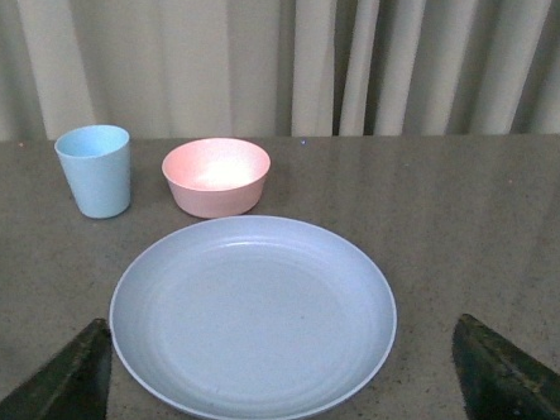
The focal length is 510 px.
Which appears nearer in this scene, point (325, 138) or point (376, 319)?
point (376, 319)

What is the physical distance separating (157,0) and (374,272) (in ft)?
1.401

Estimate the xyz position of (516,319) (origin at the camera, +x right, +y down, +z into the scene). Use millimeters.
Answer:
(198, 92, 436)

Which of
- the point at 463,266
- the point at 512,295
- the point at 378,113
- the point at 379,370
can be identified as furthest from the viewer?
the point at 378,113

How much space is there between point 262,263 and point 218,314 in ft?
0.244

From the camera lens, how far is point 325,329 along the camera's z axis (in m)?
0.406

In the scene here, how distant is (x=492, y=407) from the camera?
0.089 metres

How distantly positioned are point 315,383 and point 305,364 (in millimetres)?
18

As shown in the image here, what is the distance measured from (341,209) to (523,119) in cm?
36.5

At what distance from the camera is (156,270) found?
0.436 m

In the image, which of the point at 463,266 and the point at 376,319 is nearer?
the point at 376,319

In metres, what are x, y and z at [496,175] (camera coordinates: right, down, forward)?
(0.266, -0.043, 0.645)

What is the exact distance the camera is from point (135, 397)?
1.151ft

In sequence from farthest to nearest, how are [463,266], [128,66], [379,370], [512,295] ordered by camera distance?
[128,66]
[463,266]
[512,295]
[379,370]

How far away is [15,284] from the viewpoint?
0.445m

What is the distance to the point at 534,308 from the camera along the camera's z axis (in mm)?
449

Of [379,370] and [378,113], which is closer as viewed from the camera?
[379,370]

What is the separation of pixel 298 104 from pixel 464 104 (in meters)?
0.246

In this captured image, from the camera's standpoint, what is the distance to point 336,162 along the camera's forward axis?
2.174 feet

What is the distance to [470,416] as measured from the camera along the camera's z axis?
95 mm

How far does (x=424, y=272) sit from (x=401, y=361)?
4.51 inches

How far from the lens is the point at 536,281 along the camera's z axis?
18.84 inches

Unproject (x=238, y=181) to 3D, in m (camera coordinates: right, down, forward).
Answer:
(-0.050, -0.034, 0.598)
